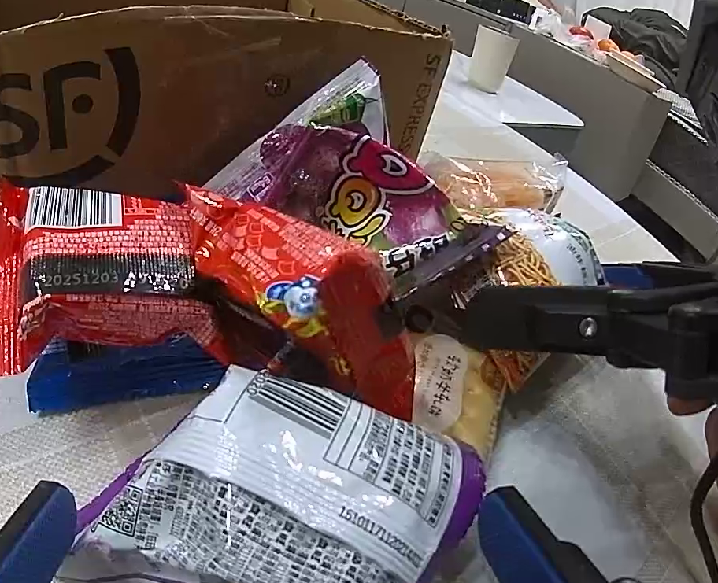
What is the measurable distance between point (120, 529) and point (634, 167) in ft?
6.328

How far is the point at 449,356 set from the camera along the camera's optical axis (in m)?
0.220

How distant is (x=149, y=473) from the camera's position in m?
0.120

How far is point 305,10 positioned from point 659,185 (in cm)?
189.8

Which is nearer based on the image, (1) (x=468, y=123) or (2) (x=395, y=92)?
(2) (x=395, y=92)

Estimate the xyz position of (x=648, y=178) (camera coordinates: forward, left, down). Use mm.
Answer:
(1739, -1226, -495)

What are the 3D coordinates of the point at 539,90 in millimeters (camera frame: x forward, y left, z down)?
(1491, -638, -695)

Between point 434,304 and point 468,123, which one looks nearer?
point 434,304

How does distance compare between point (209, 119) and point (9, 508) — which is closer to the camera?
point (9, 508)

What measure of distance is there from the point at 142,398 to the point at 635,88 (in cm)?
161.9

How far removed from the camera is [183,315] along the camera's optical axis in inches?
6.17

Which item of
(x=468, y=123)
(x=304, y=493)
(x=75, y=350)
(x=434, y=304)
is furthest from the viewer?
(x=468, y=123)

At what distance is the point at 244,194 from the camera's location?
198mm

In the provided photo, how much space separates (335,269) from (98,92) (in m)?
0.124

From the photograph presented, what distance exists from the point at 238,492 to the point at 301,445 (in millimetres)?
21

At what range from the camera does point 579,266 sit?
0.739ft

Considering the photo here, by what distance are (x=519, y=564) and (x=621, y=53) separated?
5.561 ft

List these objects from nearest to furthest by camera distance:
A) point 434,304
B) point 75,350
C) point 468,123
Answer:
point 75,350 → point 434,304 → point 468,123

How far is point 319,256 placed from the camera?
0.483 ft

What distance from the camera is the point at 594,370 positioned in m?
0.262

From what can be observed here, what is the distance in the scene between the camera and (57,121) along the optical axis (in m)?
0.163

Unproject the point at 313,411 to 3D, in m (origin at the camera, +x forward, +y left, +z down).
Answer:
(0.134, 0.012, 0.034)

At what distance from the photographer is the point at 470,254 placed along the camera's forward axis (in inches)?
7.98
